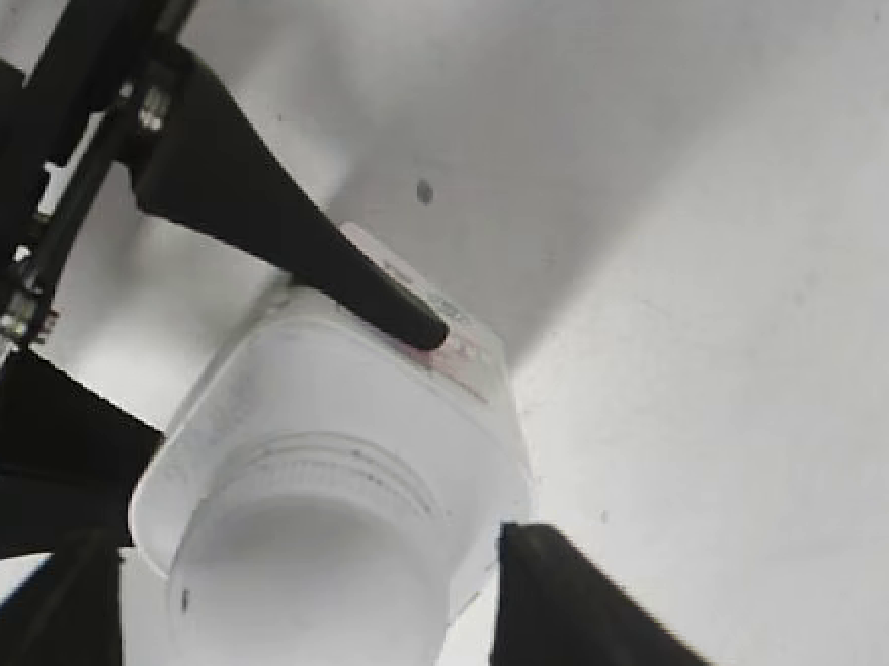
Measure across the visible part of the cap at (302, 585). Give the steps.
Actual span: about 3.7 cm
Edges: (169, 585), (446, 585)
Span in the image = 446 - 169 = 277 px
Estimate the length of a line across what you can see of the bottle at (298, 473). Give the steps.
Actual span: about 5.6 cm
Edges: (194, 391), (466, 606)
Span in the image = sqrt((466 - 194)^2 + (606 - 391)^2) = 347 px
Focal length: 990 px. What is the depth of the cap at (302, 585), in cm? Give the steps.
Depth = focal length * actual span / span in the image = 990 * 3.7 / 277 = 13.2 cm
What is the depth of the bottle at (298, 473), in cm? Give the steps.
Depth = focal length * actual span / span in the image = 990 * 5.6 / 347 = 16.0 cm
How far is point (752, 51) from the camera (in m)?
0.218
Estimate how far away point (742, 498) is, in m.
0.248
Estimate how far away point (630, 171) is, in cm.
22.9
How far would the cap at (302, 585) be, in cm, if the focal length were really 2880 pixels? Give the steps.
Depth = focal length * actual span / span in the image = 2880 * 3.7 / 277 = 38.5 cm
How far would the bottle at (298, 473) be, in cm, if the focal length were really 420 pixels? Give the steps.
Depth = focal length * actual span / span in the image = 420 * 5.6 / 347 = 6.8 cm
